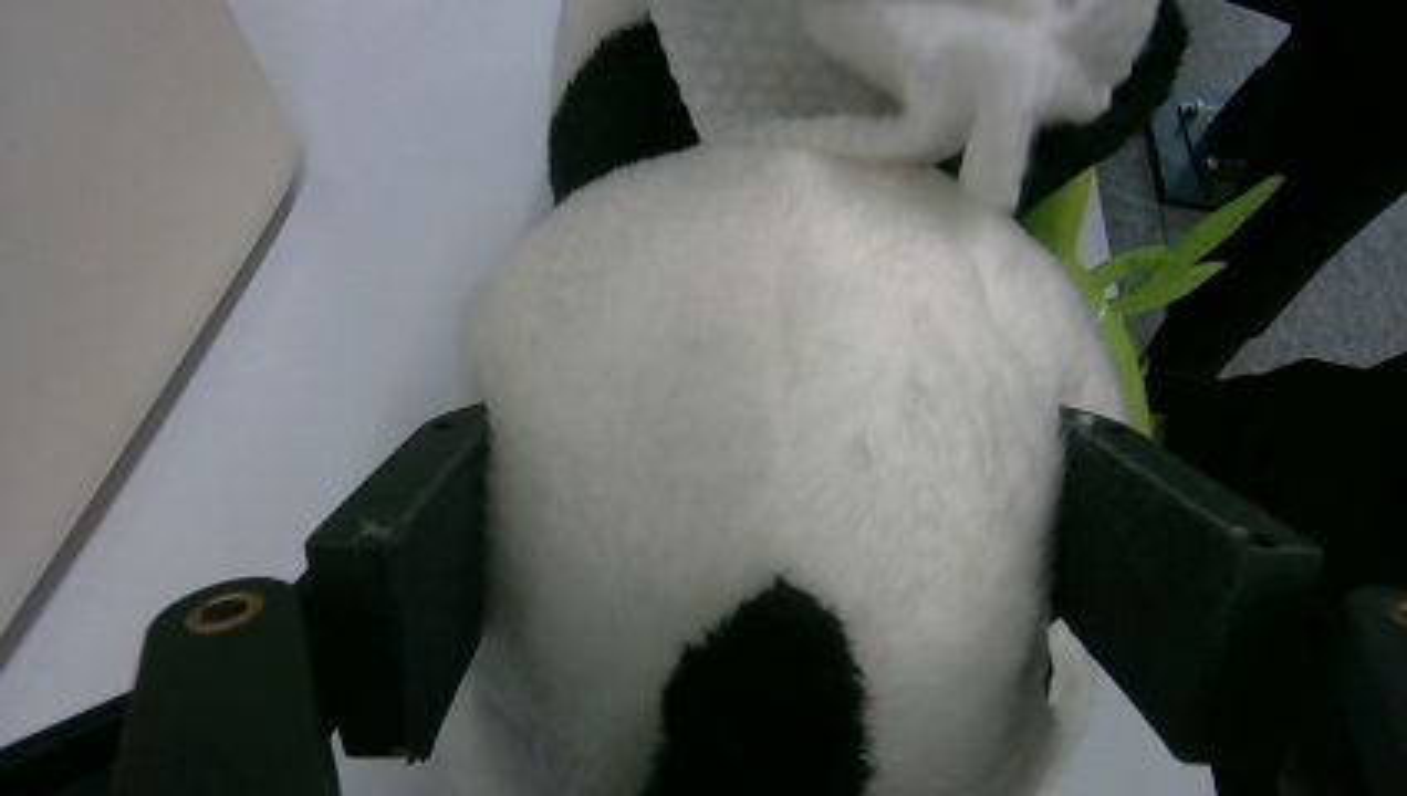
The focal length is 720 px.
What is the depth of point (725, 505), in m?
0.068
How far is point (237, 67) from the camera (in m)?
0.211
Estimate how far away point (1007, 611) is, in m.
0.072
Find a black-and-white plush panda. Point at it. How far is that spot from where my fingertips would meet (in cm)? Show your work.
Where the fingertips would meet: pixel (764, 445), depth ≈ 11.4 cm
Black-and-white plush panda: pixel (784, 346), depth ≈ 7.3 cm
Forward = object depth − fingertip depth = 7.3 − 11.4 = -4.1 cm
Right of the fingertips ≈ -0.1 cm
Down from the fingertips ≈ -1.3 cm
Distance = √(forward² + right² + down²) = √((-4.1)² + (-0.1)² + (-1.3)²) = 4.3 cm
